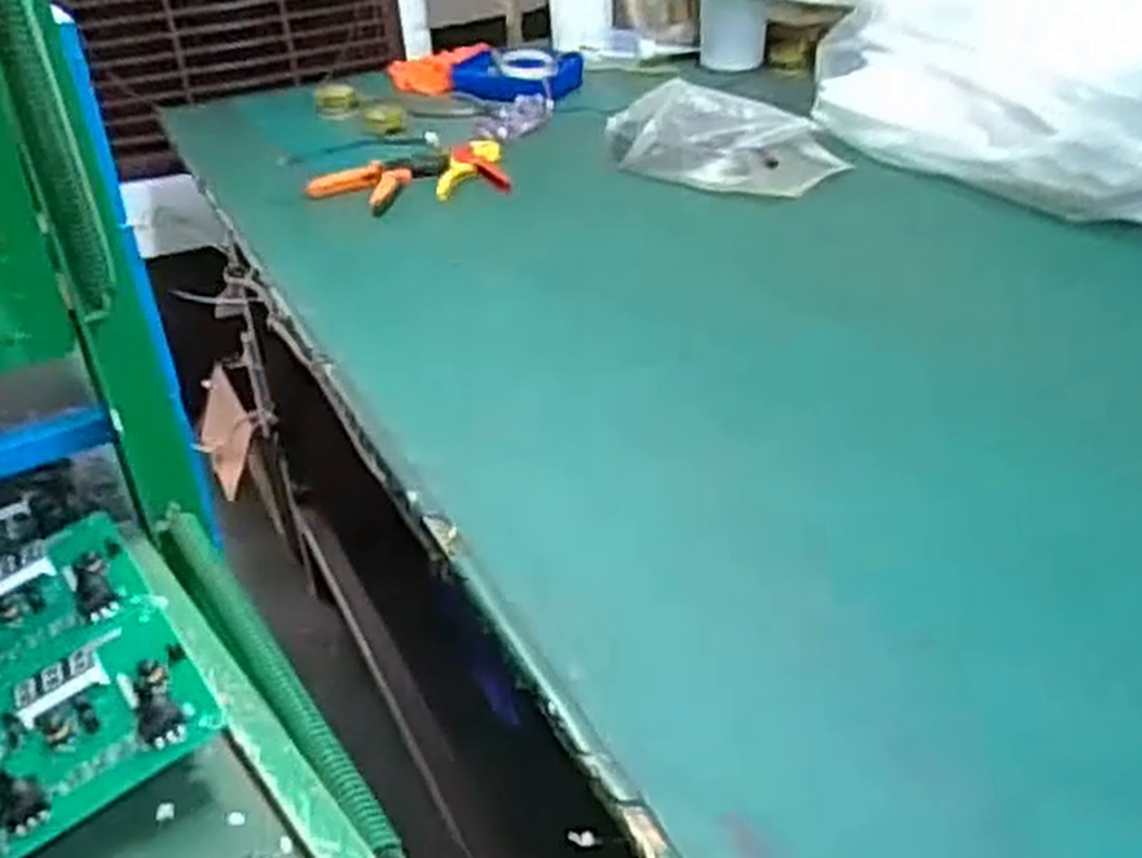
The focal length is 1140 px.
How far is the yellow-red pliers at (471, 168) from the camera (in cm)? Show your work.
Opposite edges: (435, 194), (509, 179)
True span across the view ≈ 9.7 cm
Span in the image = √((509 - 435)² + (194 - 179)²) = 76 px
Distance = focal length × true span / span in the image = 1140 × 9.7 / 76 = 145.5 cm
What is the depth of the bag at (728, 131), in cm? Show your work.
Opposite edges: (614, 113), (843, 172)
True span across the view ≈ 28.8 cm
Span in the image = √((843 - 614)² + (172 - 113)²) = 236 px
Distance = focal length × true span / span in the image = 1140 × 28.8 / 236 = 139.1 cm
